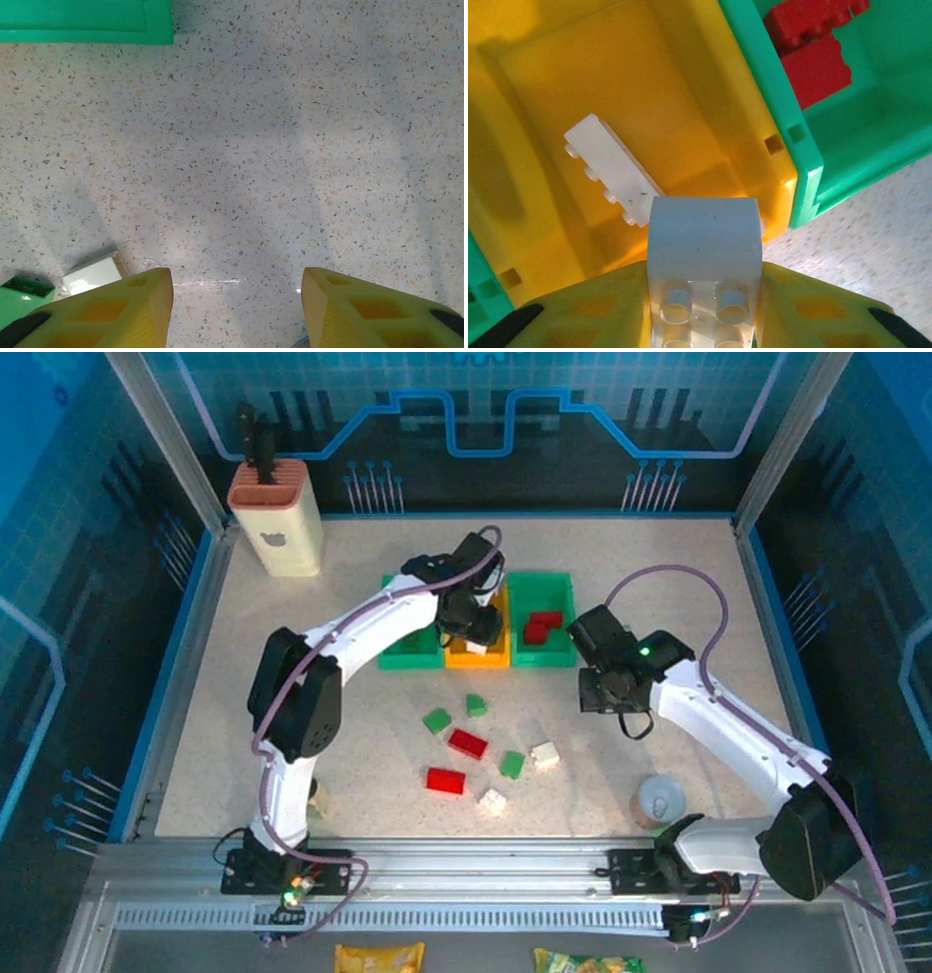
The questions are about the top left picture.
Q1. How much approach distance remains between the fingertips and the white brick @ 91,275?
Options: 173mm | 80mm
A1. 80mm

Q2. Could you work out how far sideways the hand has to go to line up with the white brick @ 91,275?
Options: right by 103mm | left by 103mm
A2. left by 103mm

